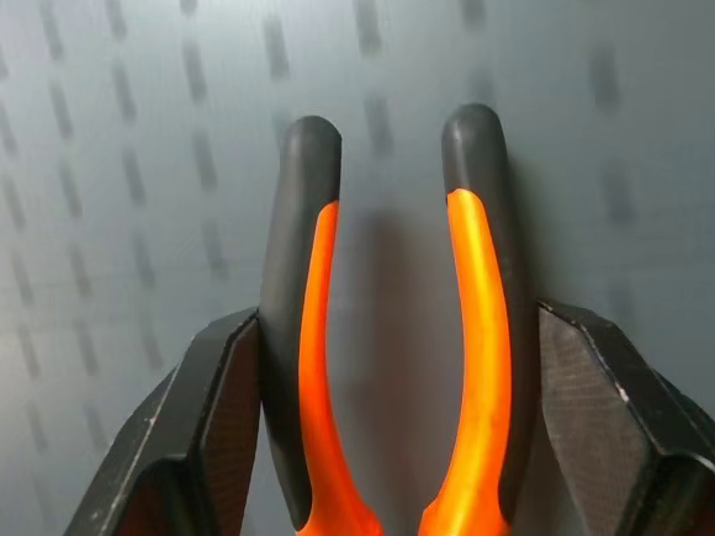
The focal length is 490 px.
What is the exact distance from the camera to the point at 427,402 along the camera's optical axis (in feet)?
0.39

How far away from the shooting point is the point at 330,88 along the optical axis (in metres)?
0.12

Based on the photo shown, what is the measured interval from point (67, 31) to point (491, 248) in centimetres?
14.2

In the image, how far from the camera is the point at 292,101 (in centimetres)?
12.7

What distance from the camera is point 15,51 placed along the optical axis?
0.493ft

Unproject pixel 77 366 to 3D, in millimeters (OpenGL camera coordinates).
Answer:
(-87, -31, -149)

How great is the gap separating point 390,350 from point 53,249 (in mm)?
111

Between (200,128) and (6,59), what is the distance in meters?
0.07

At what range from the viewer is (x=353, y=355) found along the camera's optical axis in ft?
0.41

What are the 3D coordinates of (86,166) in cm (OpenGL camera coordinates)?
(-8.1, 3.0, -14.5)

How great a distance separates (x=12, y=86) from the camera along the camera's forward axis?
151mm

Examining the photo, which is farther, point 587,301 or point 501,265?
point 587,301

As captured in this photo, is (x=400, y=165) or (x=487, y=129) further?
(x=400, y=165)

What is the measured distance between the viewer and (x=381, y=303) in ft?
0.40

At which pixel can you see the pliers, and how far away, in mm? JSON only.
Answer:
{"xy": [485, 340], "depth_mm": 86}

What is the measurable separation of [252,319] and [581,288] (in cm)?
7.4

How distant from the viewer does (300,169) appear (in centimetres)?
9.3
